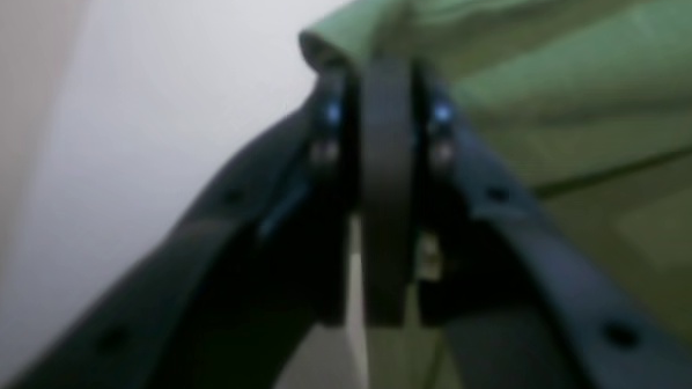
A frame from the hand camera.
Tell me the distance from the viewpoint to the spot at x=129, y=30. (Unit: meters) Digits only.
0.254
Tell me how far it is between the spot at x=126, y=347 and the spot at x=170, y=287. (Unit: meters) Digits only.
0.009
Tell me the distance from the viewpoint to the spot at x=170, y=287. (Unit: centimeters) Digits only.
7.2
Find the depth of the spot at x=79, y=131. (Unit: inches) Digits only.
10.3
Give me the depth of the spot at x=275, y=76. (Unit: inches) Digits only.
9.5
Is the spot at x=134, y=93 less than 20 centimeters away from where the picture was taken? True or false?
False
